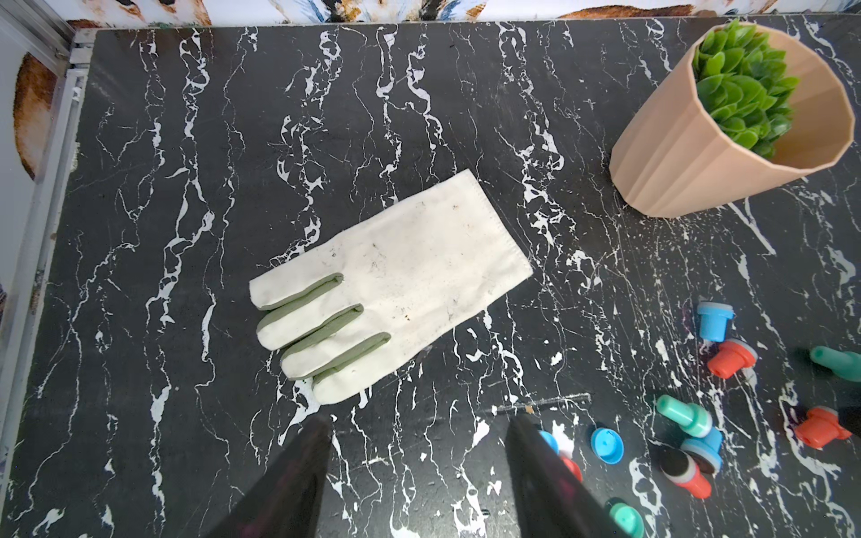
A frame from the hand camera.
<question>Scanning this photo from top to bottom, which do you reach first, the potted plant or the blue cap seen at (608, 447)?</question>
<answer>the potted plant</answer>
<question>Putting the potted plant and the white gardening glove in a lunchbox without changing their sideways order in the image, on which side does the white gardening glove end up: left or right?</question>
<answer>left</answer>
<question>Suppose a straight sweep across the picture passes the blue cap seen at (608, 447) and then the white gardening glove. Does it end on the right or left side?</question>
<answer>left</answer>
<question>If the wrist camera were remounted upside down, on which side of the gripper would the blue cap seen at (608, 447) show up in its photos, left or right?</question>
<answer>left</answer>
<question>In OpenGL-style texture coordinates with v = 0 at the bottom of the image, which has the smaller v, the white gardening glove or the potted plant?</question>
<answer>the white gardening glove</answer>
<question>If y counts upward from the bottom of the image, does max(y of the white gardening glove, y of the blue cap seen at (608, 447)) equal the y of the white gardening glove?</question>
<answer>yes</answer>
